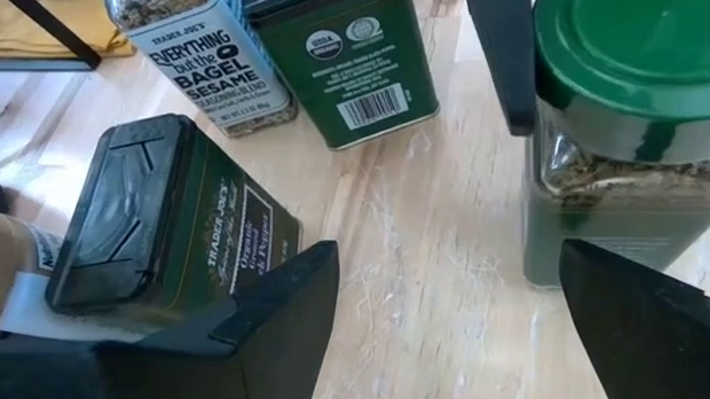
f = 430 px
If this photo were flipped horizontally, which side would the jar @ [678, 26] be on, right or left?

left

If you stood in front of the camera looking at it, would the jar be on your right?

no

